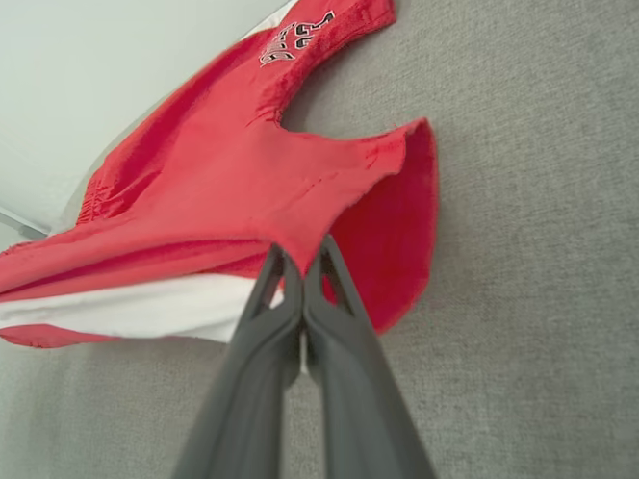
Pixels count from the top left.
the counter at [634, 249] depth (inches) = 5.2
point [183, 116] depth (inches) = 12.9
point [14, 102] depth (inches) = 29.4
point [422, 205] depth (inches) = 7.3
